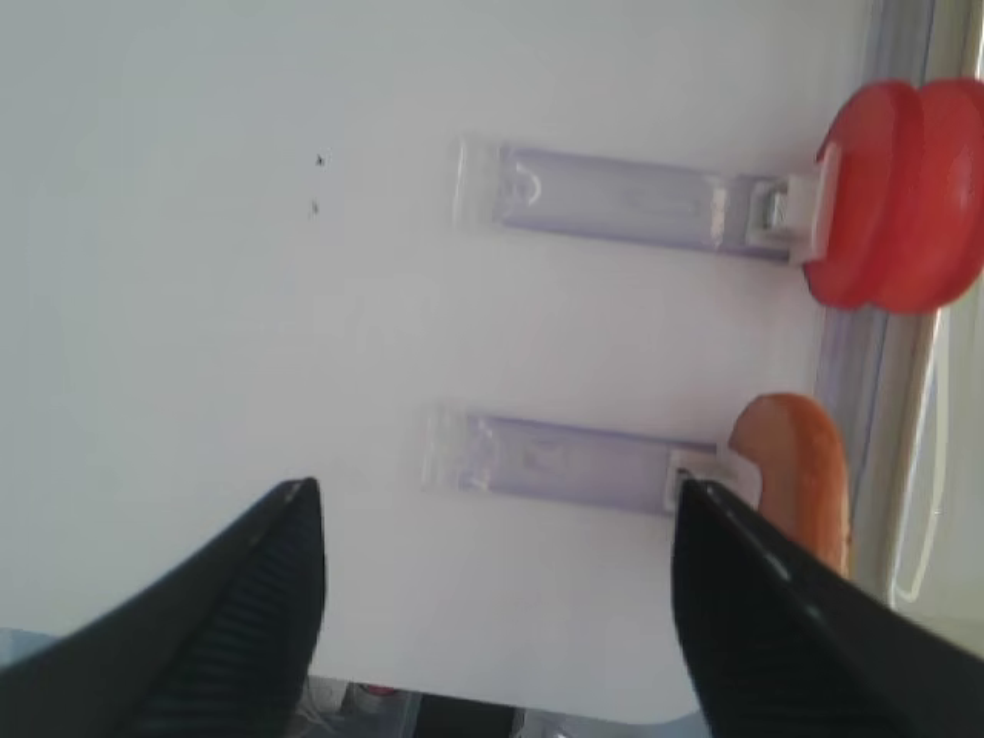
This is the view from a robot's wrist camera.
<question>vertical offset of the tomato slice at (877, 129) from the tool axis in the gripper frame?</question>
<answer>4.1 centimeters up</answer>
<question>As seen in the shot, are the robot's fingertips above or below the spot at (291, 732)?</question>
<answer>Above</answer>
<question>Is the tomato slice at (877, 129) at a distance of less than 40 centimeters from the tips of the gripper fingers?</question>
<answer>Yes</answer>
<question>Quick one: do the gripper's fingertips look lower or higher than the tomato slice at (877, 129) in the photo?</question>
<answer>Lower</answer>
